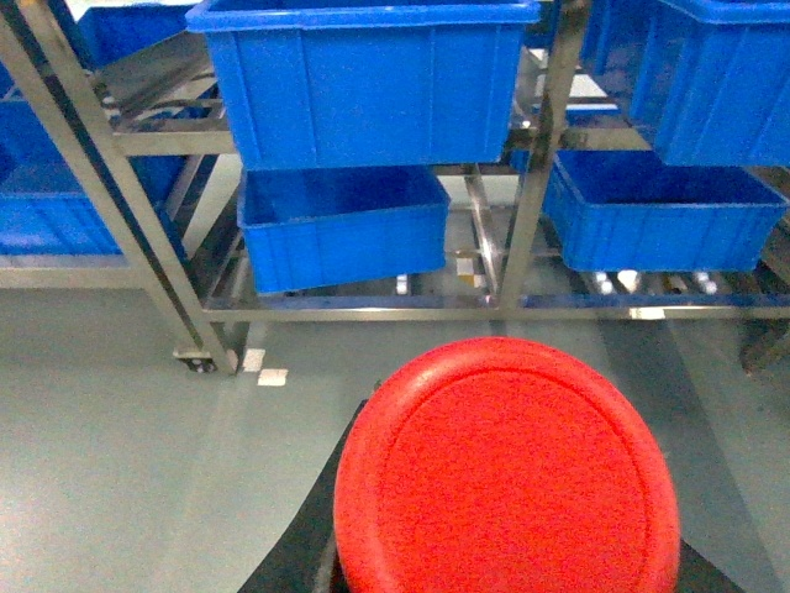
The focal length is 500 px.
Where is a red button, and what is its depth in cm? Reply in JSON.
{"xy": [506, 476], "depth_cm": 6.3}
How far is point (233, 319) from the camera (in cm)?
106.4
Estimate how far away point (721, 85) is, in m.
0.535
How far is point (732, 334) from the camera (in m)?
1.340
